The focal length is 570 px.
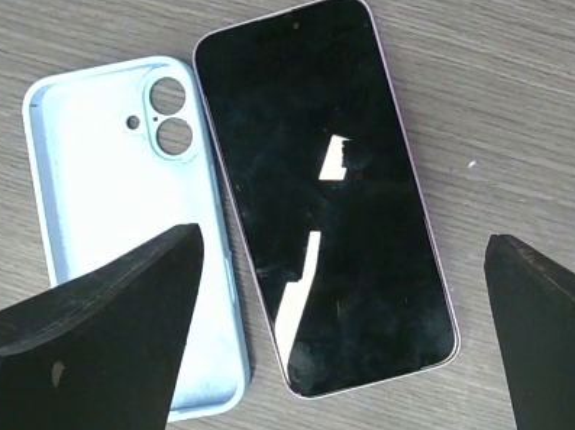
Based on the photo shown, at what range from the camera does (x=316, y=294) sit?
24.0 cm

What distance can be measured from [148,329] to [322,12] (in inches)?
6.24

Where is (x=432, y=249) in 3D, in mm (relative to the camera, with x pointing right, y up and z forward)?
(60, -14, 230)

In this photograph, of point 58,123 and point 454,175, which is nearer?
point 454,175

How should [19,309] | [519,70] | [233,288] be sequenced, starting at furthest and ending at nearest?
[233,288] > [519,70] > [19,309]

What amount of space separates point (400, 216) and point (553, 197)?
2.57 inches

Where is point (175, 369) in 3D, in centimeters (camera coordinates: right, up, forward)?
(-2.6, -3.6, 14.0)

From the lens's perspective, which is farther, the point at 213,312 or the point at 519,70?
the point at 213,312

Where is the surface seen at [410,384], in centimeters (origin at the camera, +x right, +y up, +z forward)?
(5.3, -7.2, 24.2)

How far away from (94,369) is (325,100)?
0.160m

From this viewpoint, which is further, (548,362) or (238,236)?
(238,236)

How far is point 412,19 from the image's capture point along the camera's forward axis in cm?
23.0

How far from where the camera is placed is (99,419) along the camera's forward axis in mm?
100

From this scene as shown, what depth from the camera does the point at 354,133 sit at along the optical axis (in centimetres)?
23.2

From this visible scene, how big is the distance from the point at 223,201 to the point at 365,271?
6.8 centimetres

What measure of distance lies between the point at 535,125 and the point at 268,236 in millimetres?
121

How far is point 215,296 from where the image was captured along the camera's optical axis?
249mm

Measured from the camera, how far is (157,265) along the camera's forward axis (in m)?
0.124

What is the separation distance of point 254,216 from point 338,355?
0.068 meters

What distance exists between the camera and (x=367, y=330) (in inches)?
9.36

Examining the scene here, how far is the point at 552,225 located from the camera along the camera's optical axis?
0.228 m

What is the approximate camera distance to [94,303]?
0.099 metres

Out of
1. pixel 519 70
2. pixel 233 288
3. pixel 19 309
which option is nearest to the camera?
pixel 19 309
